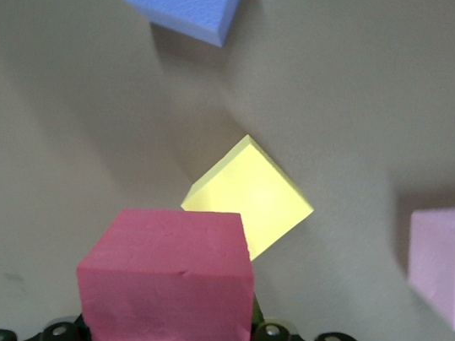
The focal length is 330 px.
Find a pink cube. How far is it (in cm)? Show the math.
Position in the image: (165, 280)
Opposite edges: (81, 297), (252, 297)
Size in pixels = 252 − 81 = 171 px
Real size ≈ 6.0 cm
Distance from the camera = focal length × real size ÷ size in pixels = 330 × 6.0 ÷ 171 = 11.6 cm
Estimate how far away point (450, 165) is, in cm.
24.7
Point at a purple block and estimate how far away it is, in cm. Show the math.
Position in the image: (437, 230)
Opposite edges: (436, 209), (436, 311)
Size in pixels = 311 − 209 = 102 px
Real size ≈ 7.5 cm
Distance from the camera = focal length × real size ÷ size in pixels = 330 × 7.5 ÷ 102 = 24.3 cm
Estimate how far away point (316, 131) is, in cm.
25.3
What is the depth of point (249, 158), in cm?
20.4
